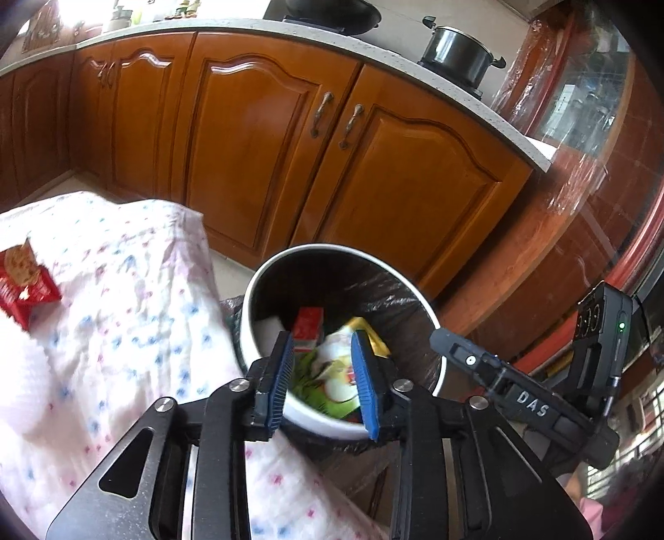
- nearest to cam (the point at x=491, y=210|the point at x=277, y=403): The point at x=277, y=403.
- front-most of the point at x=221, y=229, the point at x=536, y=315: The point at x=536, y=315.
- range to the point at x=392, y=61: 34.5 centimeters.
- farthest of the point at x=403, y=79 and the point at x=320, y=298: The point at x=403, y=79.
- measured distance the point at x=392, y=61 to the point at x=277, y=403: 53.8 centimeters.
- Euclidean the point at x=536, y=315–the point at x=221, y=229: 89.9 centimeters.
